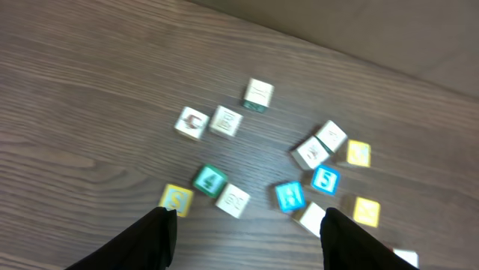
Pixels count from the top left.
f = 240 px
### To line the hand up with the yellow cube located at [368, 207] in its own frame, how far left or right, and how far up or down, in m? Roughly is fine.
0.16 metres to the right, then 0.14 metres down.

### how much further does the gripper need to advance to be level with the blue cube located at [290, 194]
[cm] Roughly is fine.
Roughly 16 centimetres.

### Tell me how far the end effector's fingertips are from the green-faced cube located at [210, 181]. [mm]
Roughly 193 millimetres.

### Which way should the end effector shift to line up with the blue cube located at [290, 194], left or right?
Right.

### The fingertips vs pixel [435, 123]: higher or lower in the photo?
Lower.

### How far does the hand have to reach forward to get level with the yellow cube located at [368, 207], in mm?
Roughly 162 millimetres.

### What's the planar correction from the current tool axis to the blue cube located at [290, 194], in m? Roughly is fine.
0.06 metres to the right, then 0.12 metres down.

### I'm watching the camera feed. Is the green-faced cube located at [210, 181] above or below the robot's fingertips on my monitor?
Above.

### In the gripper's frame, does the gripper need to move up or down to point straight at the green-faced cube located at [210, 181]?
Down.

